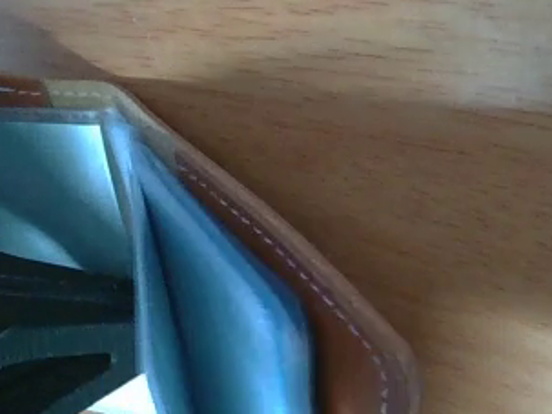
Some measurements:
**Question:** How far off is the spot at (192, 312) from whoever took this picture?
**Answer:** 5.2 inches

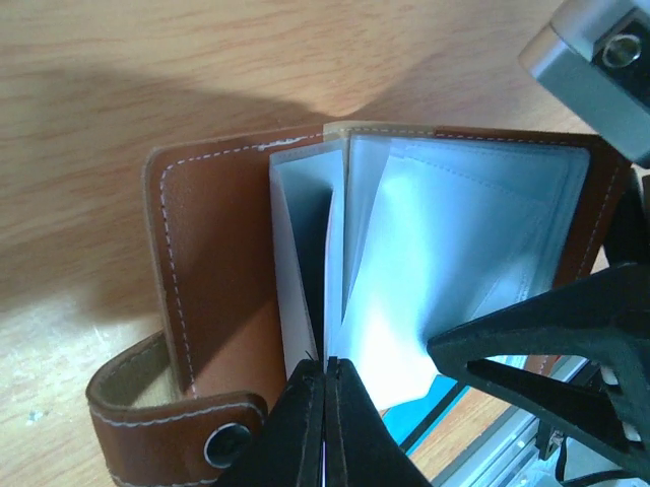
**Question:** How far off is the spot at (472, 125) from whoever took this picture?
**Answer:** 6.5 inches

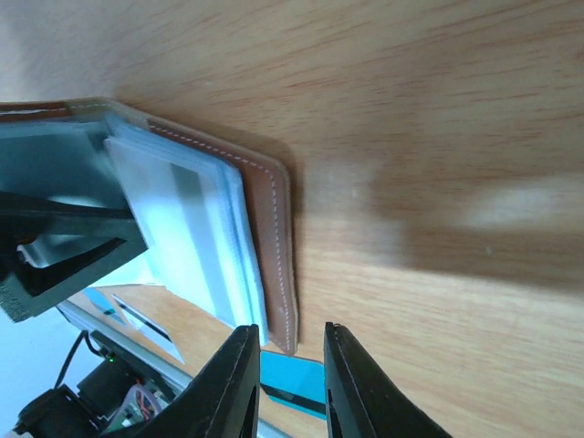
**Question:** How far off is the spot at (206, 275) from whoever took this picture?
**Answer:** 5.8 inches

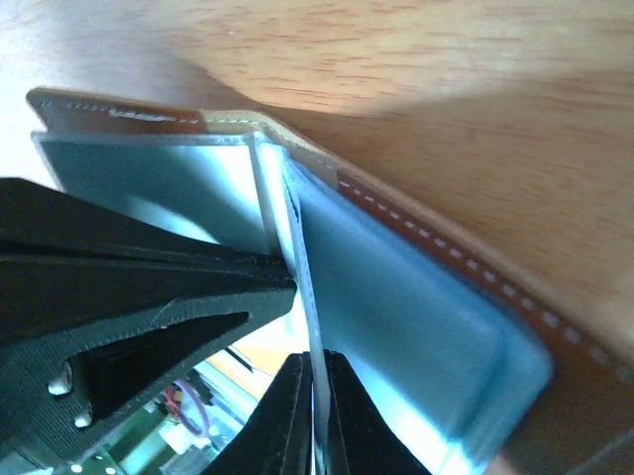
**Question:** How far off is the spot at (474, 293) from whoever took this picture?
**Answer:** 3.1 inches

